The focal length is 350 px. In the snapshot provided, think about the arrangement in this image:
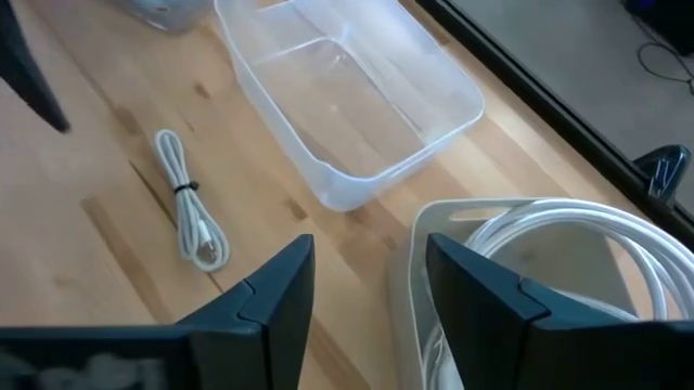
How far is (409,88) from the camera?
368mm

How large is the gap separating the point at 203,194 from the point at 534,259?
10.79 inches

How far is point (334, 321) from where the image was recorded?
0.859 feet

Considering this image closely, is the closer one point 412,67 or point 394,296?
point 394,296

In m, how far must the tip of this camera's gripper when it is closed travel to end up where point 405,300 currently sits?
0.14

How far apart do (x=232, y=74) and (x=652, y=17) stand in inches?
106.38

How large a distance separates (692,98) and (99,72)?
2608 mm

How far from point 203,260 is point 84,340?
9.37 inches

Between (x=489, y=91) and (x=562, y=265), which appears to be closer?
(x=562, y=265)

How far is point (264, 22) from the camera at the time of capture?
369mm

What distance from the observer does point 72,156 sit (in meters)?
0.28

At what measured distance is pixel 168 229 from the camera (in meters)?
0.27

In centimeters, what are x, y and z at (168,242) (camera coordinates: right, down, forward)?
(-13.2, 3.7, 26.3)

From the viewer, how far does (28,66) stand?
0.542 ft

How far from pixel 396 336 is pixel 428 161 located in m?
0.16

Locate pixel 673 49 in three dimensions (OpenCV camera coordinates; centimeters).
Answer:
(189.0, -82.2, 200.7)

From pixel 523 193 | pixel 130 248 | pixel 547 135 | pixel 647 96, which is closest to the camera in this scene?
pixel 130 248

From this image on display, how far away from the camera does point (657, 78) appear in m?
1.87

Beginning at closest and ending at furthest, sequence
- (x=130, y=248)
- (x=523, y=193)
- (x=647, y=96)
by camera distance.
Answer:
(x=130, y=248), (x=523, y=193), (x=647, y=96)

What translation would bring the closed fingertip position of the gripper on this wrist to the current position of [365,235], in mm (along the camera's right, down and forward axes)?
(7, 17, 184)

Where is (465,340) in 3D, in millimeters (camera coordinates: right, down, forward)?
(30, 37, 87)

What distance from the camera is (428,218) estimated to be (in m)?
0.23

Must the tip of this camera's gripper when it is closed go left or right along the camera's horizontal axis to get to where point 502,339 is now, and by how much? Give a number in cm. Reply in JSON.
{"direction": "right", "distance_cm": 2.1}

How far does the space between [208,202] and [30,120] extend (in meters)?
0.16

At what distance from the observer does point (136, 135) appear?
0.960ft

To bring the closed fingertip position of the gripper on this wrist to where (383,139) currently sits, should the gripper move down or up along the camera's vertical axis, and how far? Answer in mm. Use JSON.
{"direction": "up", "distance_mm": 69}

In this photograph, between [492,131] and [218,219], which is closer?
[218,219]
